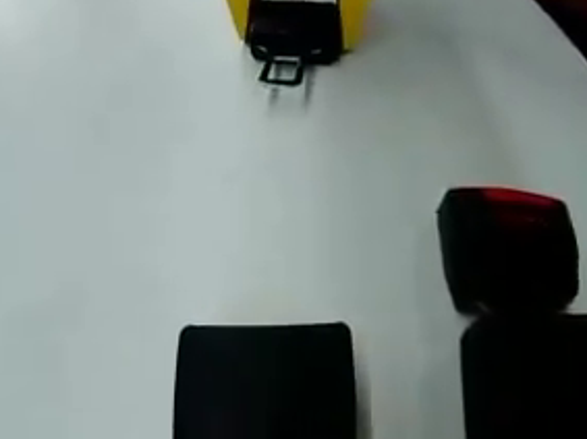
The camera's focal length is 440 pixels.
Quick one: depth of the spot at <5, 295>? Approx. 16.1 centimetres.
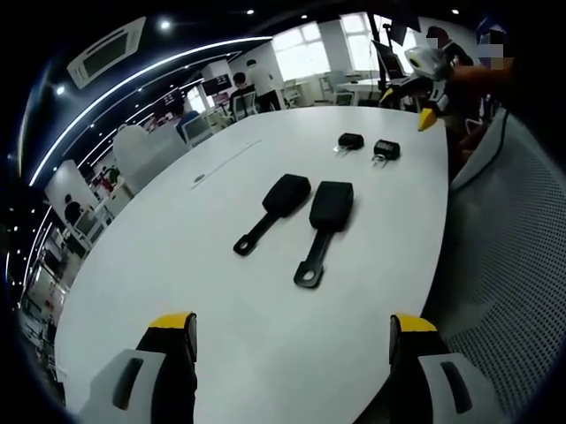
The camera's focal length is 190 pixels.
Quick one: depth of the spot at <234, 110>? Approx. 227.3 centimetres.
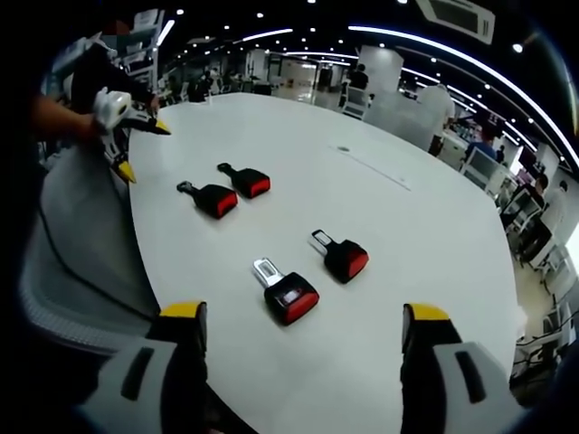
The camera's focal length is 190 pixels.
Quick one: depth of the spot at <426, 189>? Approx. 47.7 centimetres.
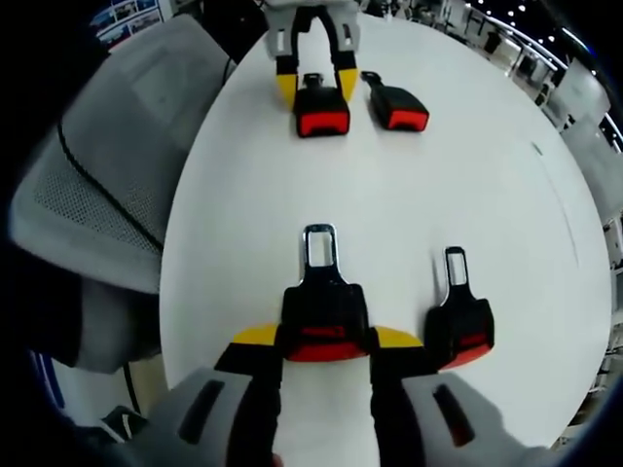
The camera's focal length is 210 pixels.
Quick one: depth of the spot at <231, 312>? Approx. 12.9 centimetres.
